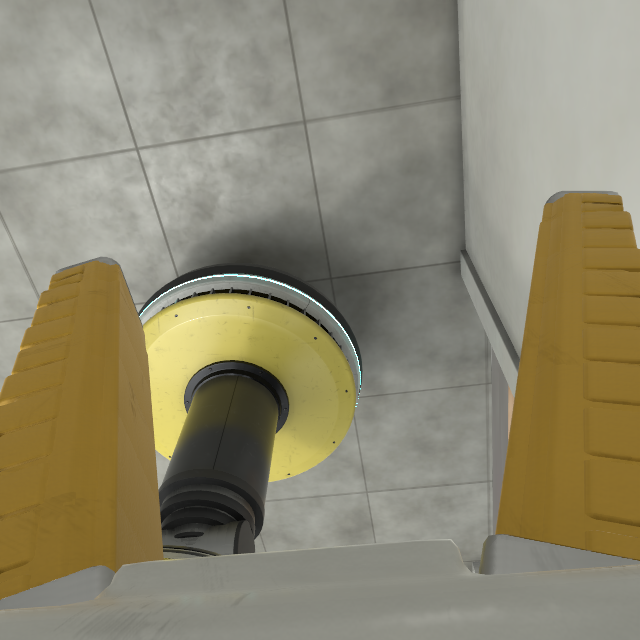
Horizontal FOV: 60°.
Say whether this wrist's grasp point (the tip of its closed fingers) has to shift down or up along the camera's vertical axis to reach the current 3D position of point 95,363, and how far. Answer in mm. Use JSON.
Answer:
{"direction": "down", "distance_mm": 24}

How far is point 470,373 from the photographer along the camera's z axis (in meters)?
1.322

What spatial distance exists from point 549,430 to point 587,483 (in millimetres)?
11

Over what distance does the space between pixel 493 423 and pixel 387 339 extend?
371mm

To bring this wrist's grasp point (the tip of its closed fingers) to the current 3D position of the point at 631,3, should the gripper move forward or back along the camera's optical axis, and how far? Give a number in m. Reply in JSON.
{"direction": "forward", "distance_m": 0.209}

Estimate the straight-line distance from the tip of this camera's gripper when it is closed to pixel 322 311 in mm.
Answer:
842

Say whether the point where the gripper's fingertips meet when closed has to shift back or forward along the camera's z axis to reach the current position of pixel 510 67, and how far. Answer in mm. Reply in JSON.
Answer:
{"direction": "forward", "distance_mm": 510}

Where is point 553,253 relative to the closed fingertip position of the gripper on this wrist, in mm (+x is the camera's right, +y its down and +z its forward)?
(48, 1, -46)

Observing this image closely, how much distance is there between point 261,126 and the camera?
3.451ft

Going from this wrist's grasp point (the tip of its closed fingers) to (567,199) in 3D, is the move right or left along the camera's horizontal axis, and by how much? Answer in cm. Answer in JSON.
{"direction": "right", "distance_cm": 6.2}

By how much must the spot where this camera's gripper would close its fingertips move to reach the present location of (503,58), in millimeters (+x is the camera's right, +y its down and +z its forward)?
(229, -315, 536)

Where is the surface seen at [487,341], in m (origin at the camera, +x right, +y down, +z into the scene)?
(0.384, 0.049, 1.276)

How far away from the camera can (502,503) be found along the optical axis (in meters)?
0.069

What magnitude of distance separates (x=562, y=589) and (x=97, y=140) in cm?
118.3

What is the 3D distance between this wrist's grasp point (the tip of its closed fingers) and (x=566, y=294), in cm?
7.8

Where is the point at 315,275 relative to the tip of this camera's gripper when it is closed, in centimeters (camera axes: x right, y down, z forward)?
(-1.3, -8.1, 103.8)

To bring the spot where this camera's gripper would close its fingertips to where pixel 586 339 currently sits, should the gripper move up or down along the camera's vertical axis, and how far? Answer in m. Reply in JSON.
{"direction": "down", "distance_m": 0.019}

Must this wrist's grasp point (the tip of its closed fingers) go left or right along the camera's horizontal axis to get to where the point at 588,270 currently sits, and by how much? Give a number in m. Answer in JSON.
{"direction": "right", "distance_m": 0.051}

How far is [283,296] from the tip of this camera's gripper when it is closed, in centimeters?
82.3

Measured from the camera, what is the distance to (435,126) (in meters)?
1.042
